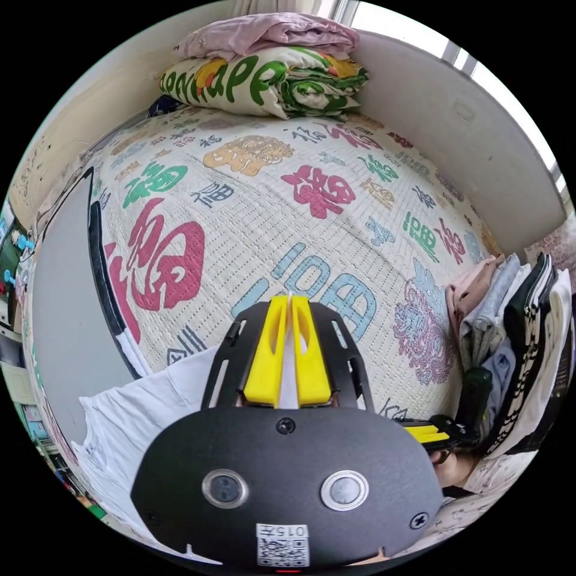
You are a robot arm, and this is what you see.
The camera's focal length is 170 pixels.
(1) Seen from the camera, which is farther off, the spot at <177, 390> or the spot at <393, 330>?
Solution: The spot at <393, 330>, I'd say.
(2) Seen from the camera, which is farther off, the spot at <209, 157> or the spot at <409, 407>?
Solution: The spot at <209, 157>, I'd say.
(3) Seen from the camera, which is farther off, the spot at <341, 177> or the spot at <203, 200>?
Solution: The spot at <341, 177>, I'd say.
